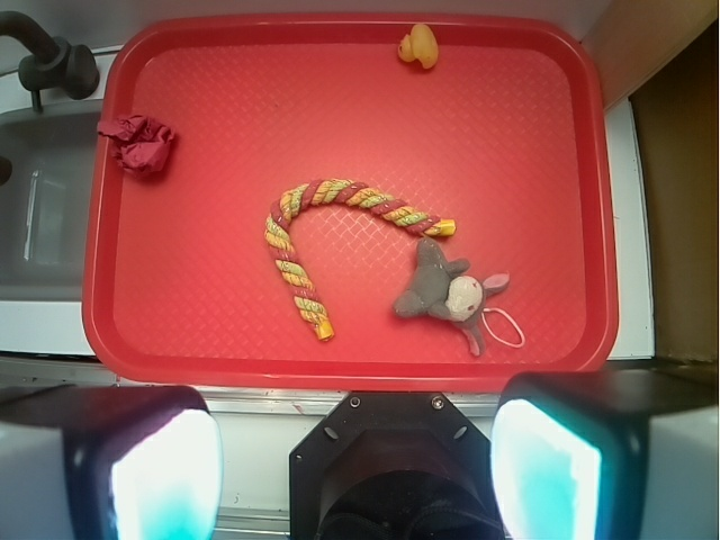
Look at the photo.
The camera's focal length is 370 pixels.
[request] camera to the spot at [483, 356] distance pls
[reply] Roughly 28.0 cm
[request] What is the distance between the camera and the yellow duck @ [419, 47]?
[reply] Roughly 29.1 cm
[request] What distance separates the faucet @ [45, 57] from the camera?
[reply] Roughly 28.7 cm
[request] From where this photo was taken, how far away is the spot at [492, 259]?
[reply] Roughly 28.8 cm
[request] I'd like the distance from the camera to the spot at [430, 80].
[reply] Roughly 30.4 cm
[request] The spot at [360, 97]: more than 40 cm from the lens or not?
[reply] Nope
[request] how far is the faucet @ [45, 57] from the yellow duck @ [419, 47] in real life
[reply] Roughly 31.7 cm
